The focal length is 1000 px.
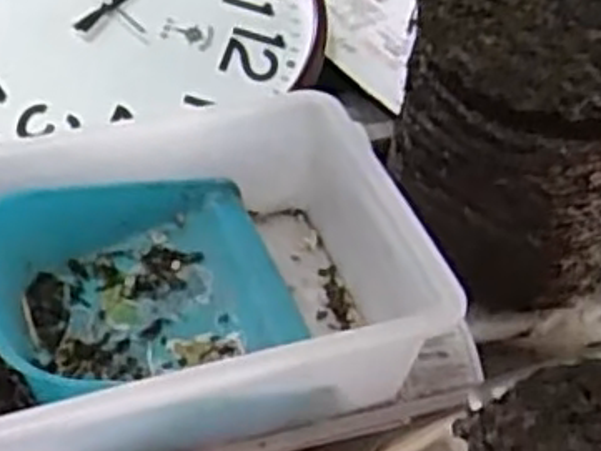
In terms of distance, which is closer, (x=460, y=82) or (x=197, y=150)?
(x=460, y=82)

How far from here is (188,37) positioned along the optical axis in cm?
97.1

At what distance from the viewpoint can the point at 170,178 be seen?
0.84 meters

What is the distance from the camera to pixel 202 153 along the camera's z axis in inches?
33.20

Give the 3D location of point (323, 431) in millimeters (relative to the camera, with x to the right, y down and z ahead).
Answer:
(17, 154, 747)

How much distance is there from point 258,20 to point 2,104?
268 millimetres

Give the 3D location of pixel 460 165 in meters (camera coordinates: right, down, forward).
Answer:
(0.115, -0.043, 0.726)

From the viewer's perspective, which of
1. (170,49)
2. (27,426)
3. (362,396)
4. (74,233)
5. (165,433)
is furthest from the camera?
(170,49)

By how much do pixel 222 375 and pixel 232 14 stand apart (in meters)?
0.49

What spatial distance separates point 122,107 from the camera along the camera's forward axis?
0.88 meters

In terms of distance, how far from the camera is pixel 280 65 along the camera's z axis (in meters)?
0.97

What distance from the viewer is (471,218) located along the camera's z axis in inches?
29.73

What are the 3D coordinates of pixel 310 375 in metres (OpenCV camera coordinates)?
(0.007, 0.099, 0.660)

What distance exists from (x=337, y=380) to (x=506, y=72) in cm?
24.3

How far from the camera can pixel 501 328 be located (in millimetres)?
812

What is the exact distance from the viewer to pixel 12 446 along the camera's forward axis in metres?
0.60

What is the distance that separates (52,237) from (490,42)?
0.37 meters

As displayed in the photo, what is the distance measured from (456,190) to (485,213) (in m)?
0.03

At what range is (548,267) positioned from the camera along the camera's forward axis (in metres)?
0.78

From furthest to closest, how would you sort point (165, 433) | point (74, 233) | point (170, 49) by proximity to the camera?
point (170, 49), point (74, 233), point (165, 433)

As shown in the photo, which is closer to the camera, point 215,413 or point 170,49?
point 215,413

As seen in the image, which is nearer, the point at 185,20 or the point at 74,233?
the point at 74,233
